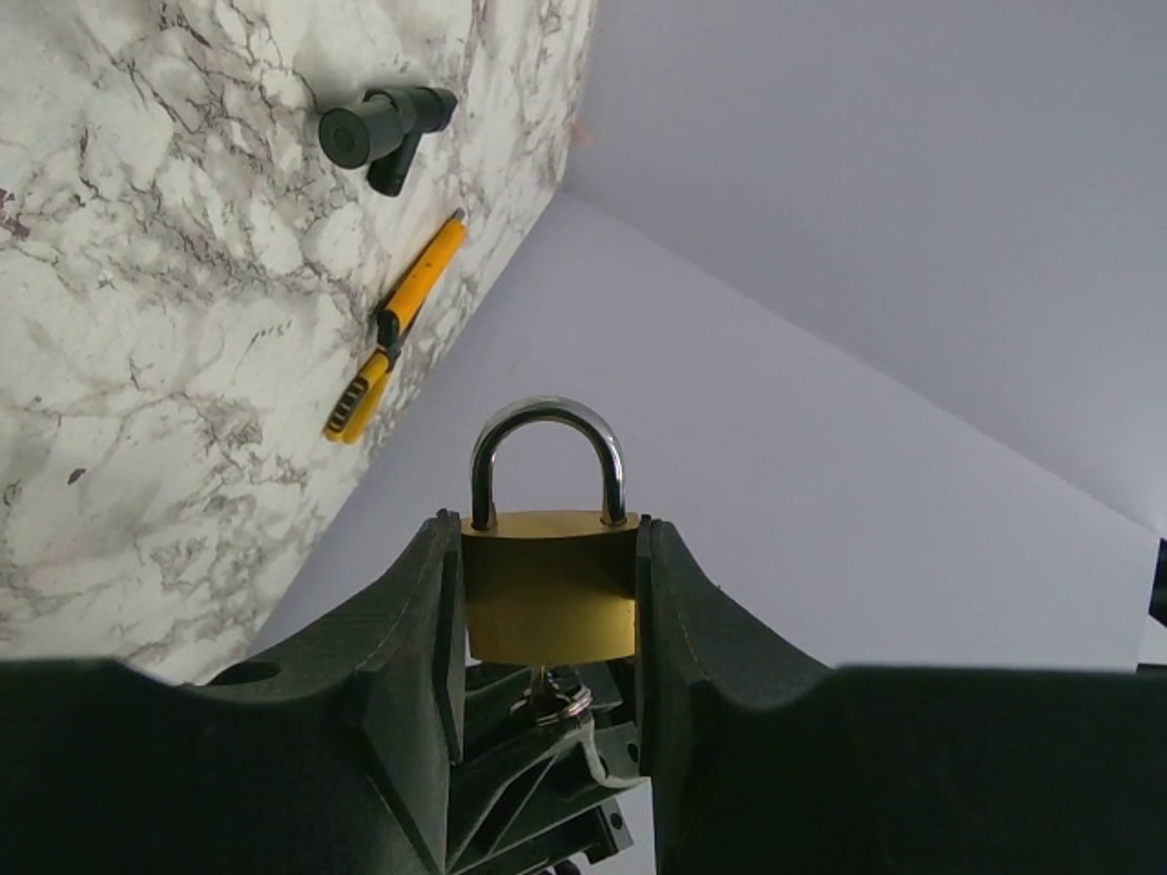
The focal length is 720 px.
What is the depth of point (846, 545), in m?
0.884
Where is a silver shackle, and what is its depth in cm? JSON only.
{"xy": [549, 409], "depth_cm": 13.8}
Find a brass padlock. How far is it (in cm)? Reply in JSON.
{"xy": [549, 573], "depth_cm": 13.6}
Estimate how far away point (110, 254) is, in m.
0.276
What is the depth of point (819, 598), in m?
0.862
